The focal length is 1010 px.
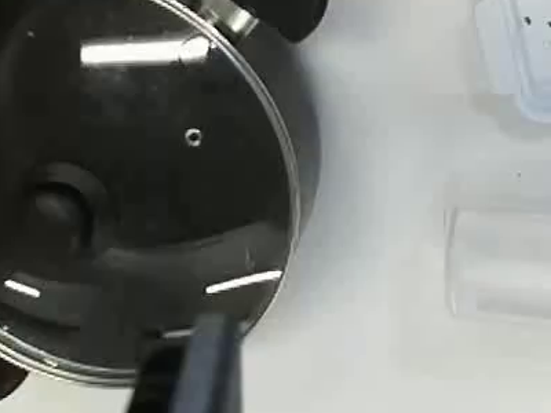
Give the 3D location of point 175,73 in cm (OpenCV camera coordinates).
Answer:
(-5.9, -8.0, 61.6)

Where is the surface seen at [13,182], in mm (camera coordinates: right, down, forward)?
(-167, -15, 658)

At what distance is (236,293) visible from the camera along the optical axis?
0.641m

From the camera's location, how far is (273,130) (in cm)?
61.1

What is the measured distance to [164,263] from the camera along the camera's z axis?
0.666 m

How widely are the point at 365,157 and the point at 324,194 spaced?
40mm

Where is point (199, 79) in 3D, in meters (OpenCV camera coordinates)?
(-0.045, -0.076, 0.614)

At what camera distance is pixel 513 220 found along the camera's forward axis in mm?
635

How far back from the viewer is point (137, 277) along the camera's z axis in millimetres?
669

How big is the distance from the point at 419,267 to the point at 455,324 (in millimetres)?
48

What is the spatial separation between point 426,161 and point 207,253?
0.502 ft

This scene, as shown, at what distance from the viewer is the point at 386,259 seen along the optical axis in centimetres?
67.3

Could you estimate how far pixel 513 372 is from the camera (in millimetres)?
680

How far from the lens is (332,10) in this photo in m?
0.620

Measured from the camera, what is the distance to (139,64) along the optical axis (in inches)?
24.34
